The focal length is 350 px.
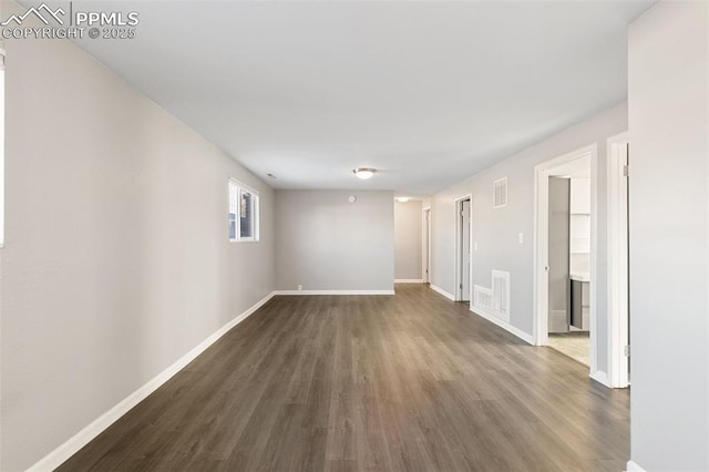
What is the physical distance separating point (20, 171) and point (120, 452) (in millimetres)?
1654

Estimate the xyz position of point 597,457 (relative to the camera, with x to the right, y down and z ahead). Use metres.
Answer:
(1.42, 1.29, 2.03)

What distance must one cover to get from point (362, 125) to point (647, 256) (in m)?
2.51

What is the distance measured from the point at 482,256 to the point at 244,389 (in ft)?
14.2

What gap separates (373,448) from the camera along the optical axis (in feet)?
6.88

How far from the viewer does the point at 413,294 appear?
8.18 m

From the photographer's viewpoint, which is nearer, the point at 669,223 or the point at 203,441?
the point at 669,223

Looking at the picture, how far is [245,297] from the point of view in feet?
18.4

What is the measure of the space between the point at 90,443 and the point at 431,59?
317cm

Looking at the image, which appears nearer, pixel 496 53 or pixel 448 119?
pixel 496 53

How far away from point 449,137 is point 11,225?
144 inches

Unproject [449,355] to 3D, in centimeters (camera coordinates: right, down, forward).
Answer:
(104, 131, 382)

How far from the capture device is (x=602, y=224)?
3.11 meters

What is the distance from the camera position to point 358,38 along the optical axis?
1.95m

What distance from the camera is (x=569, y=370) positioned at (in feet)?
11.1

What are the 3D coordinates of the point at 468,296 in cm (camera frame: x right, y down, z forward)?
(234, 125, 716)

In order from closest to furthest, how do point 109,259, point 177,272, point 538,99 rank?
point 109,259 < point 538,99 < point 177,272

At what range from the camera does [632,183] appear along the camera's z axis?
1.83m

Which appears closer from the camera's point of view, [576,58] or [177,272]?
[576,58]

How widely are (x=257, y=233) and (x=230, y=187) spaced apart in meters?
1.48

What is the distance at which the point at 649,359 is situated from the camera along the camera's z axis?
1.73 meters

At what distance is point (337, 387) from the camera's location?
9.71 feet

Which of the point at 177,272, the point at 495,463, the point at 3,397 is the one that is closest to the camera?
the point at 3,397
